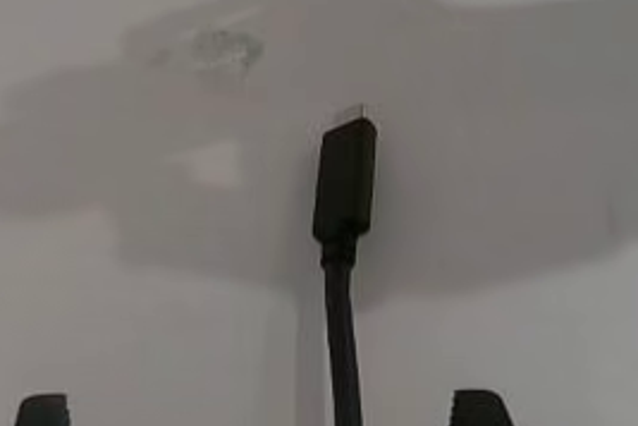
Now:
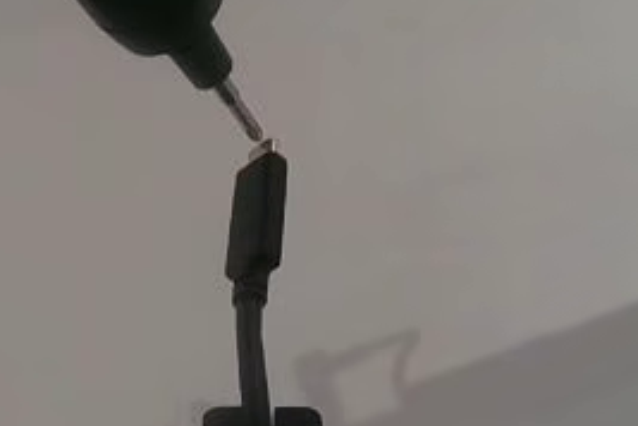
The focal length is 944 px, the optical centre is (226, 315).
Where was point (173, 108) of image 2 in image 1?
out of view
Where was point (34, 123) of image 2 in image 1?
out of view
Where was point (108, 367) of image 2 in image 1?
out of view
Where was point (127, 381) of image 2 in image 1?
out of view
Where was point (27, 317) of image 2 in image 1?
out of view
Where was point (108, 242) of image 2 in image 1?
out of view
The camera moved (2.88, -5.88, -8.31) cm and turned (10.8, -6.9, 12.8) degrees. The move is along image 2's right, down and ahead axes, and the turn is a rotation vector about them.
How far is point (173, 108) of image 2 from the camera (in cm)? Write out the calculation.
Same point in image 1: out of view, so can't triangulate
Estimated depth ≈ 45.8 cm
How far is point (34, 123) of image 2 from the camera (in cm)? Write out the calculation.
Same point in image 1: out of view, so can't triangulate
Estimated depth ≈ 47.8 cm
